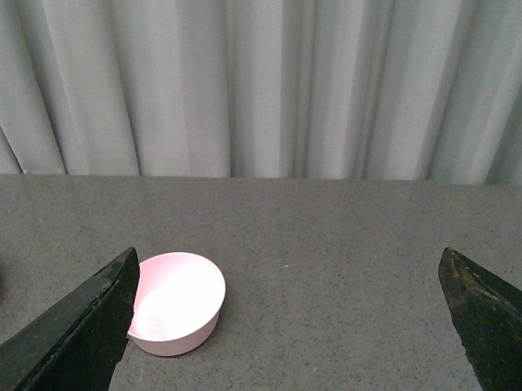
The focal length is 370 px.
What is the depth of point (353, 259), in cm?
50.5
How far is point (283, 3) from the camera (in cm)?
54.0
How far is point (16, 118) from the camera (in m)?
0.627
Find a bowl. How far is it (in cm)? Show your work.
Pixel: (178, 304)
Endpoints: (168, 356), (187, 252)
Apparent span = √((187 - 168)² + (356 - 252)²) = 106 px
Real span ≈ 12.0 cm
Distance = focal length · real span / apparent span = 370 · 12.0 / 106 = 41.9 cm
